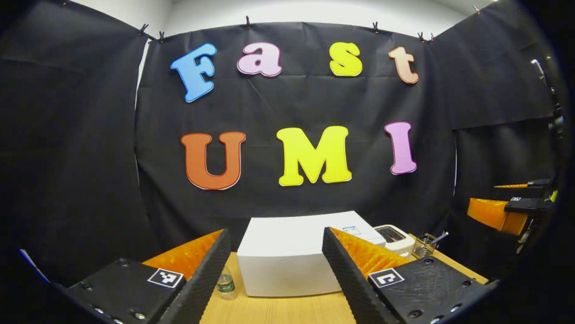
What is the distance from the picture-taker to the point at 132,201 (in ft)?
2.187

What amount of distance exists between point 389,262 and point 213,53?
105.7 cm

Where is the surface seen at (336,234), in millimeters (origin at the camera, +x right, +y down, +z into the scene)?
(39, 66, 144)

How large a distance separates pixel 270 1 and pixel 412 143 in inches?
49.71

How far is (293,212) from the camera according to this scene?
859 millimetres

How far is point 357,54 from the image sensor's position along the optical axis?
0.854 m

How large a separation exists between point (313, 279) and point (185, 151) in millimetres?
761

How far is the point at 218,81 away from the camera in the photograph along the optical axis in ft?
2.629

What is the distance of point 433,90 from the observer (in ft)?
2.645

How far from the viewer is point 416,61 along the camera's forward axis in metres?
0.830

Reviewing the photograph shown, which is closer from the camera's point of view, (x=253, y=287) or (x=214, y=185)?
(x=253, y=287)

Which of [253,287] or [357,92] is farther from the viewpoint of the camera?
[357,92]

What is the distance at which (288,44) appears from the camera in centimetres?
82.5

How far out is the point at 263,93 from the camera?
82.1 centimetres

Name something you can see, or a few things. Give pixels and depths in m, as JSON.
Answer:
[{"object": "microwave", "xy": [292, 253], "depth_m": 0.422}, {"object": "bottle", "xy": [225, 284], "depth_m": 0.413}]

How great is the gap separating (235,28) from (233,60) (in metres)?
0.255

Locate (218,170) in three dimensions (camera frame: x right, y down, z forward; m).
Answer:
(-0.303, 0.045, 0.822)
